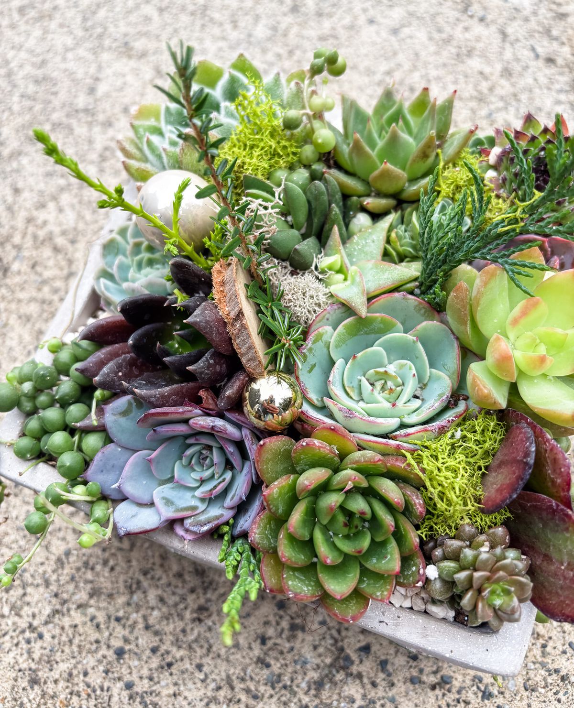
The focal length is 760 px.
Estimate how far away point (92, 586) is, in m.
0.43
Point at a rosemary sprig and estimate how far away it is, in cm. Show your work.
Position in the image: (232, 212)
Endpoints: (170, 47), (289, 359)
Size in pixels = √((289 - 170)² + (359 - 47)²) = 334 px
True size ≈ 13.3 cm
Depth = focal length · true size / size in pixels = 760 · 13.3 / 334 = 30.3 cm
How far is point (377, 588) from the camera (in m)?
0.29
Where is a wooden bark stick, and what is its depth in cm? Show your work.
Position in the image: (239, 314)
Endpoints: (222, 260), (259, 375)
Size in pixels = √((259 - 222)² + (375 - 260)²) = 121 px
True size ≈ 4.8 cm
Depth = focal length · true size / size in pixels = 760 · 4.8 / 121 = 30.1 cm
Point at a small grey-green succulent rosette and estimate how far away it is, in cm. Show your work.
Position in the image: (130, 267)
Endpoints: (114, 311), (139, 229)
Size in pixels = √((139 - 114)² + (311 - 229)²) = 86 px
True size ≈ 4.1 cm
Depth = focal length · true size / size in pixels = 760 · 4.1 / 86 = 36.2 cm
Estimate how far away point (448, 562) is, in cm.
30.1
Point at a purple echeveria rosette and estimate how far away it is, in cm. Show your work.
Position in the image: (177, 468)
Endpoints: (101, 451), (258, 488)
Size in pixels = √((258 - 101)² + (488 - 451)²) = 161 px
True size ≈ 6.8 cm
Depth = focal length · true size / size in pixels = 760 · 6.8 / 161 = 32.1 cm
